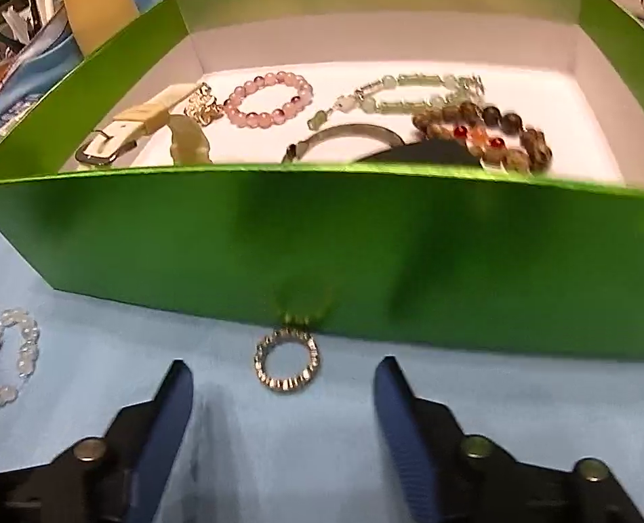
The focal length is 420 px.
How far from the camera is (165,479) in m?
0.085

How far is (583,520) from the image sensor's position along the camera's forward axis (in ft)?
0.177

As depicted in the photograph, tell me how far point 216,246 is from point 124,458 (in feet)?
0.199

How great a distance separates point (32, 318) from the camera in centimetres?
16.5

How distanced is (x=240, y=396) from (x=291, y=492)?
0.121 feet

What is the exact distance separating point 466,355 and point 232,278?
7.8cm

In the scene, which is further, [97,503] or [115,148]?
[115,148]

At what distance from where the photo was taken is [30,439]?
0.125 metres

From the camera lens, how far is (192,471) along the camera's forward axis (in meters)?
0.116

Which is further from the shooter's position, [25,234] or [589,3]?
[589,3]

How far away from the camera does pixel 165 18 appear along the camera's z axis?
230 millimetres

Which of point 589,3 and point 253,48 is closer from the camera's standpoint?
point 589,3

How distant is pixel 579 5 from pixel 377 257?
228mm

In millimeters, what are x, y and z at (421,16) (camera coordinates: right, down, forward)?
(65, -151, 222)

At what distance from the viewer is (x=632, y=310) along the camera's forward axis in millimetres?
93

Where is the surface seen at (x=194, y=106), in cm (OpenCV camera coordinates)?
(-7.6, -9.4, 23.3)

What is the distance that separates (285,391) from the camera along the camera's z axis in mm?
128
